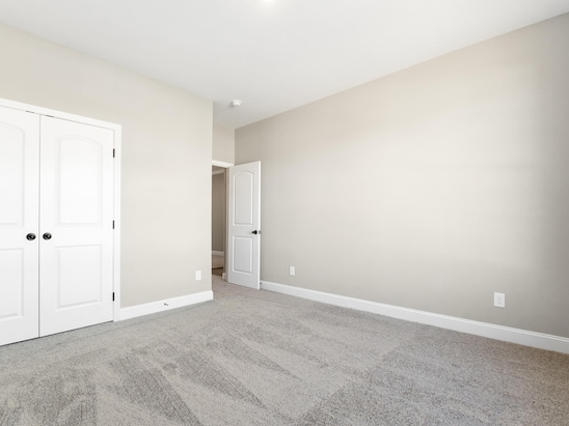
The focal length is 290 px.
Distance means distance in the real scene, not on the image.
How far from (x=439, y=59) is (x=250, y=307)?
3.51 metres

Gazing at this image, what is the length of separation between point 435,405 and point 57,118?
3.79m

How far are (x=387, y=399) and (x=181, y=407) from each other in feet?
4.03

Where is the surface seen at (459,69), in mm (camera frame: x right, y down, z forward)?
(1747, -1438, 2987)

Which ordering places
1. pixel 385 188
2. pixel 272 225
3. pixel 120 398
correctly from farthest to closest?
1. pixel 272 225
2. pixel 385 188
3. pixel 120 398

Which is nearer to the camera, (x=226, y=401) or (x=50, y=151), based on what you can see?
(x=226, y=401)

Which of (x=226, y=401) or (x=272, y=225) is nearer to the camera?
(x=226, y=401)

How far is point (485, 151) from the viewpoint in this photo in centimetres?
285

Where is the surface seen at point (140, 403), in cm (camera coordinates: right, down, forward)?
(-85, 112, 170)

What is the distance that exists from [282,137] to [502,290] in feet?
10.9

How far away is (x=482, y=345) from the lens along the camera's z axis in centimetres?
263

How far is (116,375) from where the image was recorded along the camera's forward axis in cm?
199

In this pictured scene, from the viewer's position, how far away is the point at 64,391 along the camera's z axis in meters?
1.79

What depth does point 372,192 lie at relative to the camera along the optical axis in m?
3.60

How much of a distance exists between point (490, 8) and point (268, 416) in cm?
338

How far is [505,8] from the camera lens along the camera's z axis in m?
2.42

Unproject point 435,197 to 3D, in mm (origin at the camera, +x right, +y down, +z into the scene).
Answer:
(1578, -166, 3128)

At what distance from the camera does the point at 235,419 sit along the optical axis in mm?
1586

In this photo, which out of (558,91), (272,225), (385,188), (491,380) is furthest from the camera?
(272,225)

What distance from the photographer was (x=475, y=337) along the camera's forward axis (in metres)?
2.81

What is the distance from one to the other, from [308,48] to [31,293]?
3.46 metres

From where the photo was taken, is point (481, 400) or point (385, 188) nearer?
point (481, 400)

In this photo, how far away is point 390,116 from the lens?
345cm
